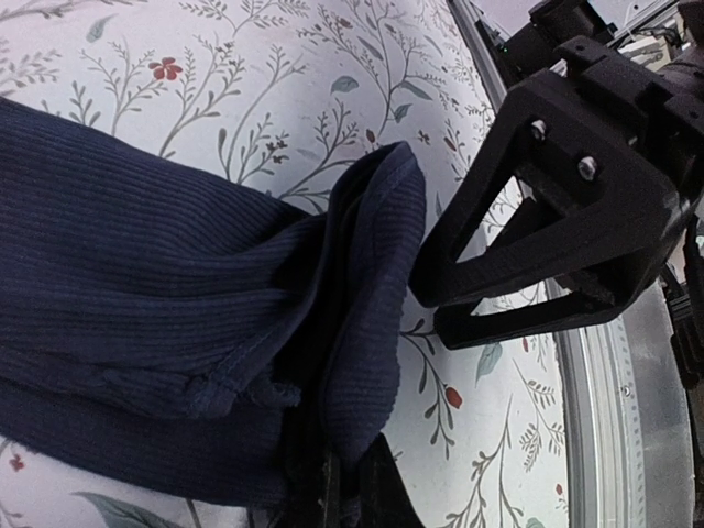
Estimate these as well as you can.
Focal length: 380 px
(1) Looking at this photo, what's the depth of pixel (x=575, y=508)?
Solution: 0.181 m
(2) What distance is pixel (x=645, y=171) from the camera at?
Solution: 0.072 m
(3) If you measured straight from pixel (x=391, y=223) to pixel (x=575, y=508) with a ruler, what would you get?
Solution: 0.242 m
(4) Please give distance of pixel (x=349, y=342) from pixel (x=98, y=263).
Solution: 0.064 m
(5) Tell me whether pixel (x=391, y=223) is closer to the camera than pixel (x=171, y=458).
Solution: no
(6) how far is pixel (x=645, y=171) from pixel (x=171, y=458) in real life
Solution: 0.135 m
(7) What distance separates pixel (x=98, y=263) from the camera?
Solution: 0.075 m
